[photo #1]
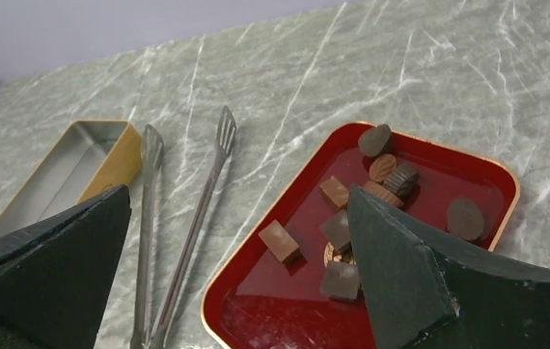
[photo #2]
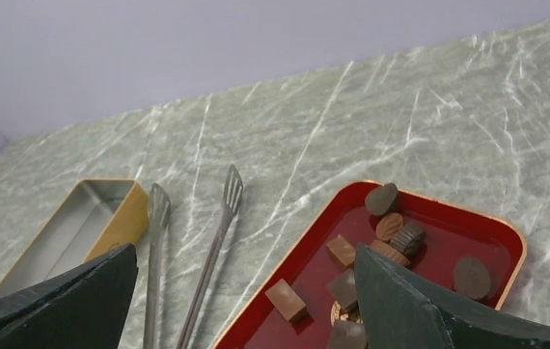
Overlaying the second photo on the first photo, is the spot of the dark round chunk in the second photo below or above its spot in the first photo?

Below.

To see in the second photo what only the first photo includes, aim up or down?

Down.

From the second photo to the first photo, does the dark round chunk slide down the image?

No.

